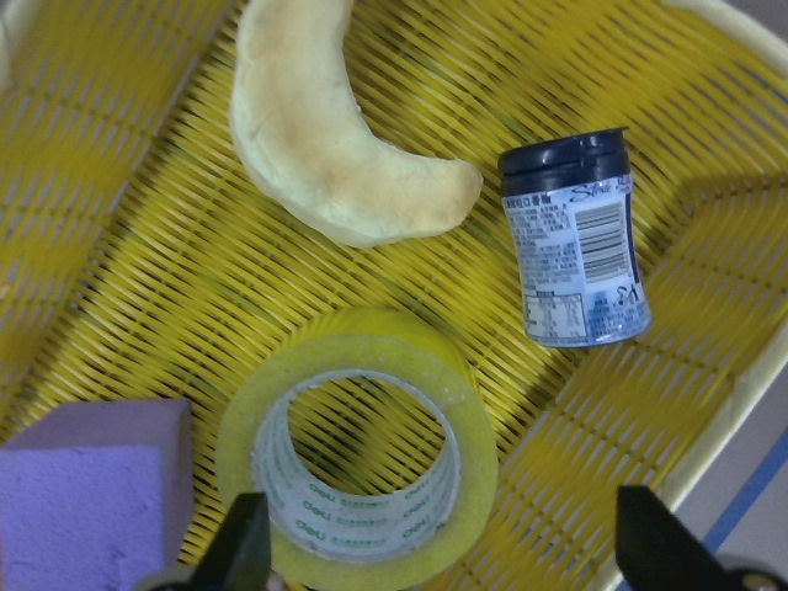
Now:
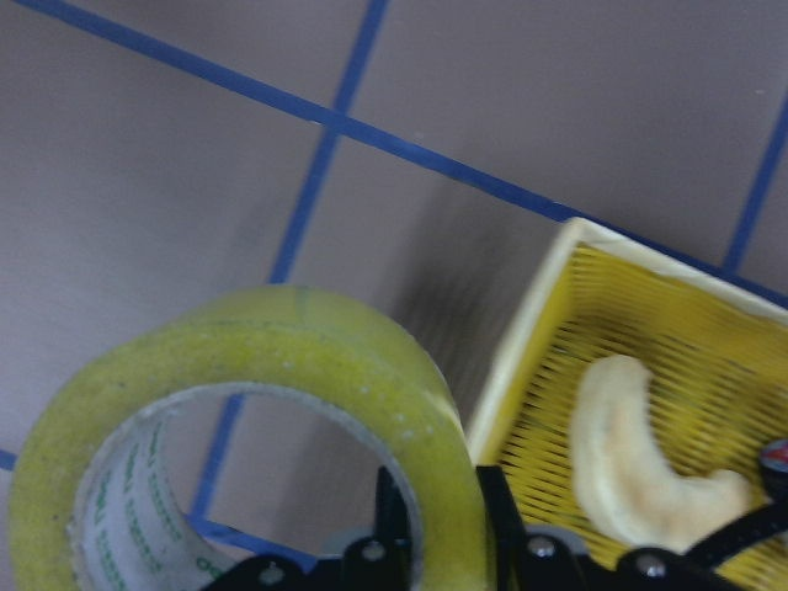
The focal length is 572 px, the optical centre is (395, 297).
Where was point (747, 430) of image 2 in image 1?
[516, 128]
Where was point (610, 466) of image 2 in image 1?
[257, 73]
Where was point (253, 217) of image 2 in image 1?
out of view
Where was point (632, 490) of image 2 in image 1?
[285, 117]
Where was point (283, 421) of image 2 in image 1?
out of view
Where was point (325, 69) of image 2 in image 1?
out of view
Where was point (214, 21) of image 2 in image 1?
out of view
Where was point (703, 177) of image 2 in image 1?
out of view
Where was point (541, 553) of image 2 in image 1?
on the gripper
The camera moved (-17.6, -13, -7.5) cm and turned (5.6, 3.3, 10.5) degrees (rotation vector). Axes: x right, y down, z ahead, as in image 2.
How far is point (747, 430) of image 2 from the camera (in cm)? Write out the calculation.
In image 1: (516, 128)
Lens distortion: small
With the camera's turn undone = (516, 128) rotated by (-5.6, -3.3, -10.5) degrees = (453, 173)
Shift in x = 453 - 747 = -294 px
Pixels from centre = 453 - 395 = 58 px
Depth = (focal length * move right - pixels from centre * move ahead) / shift = (572 * (-17.6) - 58 * (-7.5)) / (-294) = (-10067.2 - (-435)) / (-294) = -9632.2 / (-294) = 32.8 cm
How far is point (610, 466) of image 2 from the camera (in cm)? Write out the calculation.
In image 1: (257, 73)
Lens distortion: small
With the camera's turn undone = (257, 73) rotated by (-5.6, -3.3, -10.5) degrees = (193, 163)
Shift in x = 193 - 610 = -417 px
Pixels from centre = 193 - 395 = -202 px
Depth = (focal length * move right - pixels from centre * move ahead) / shift = (572 * (-17.6) - (-202) * (-7.5)) / (-417) = (-10067.2 - 1515) / (-417) = -11582.2 / (-417) = 27.8 cm
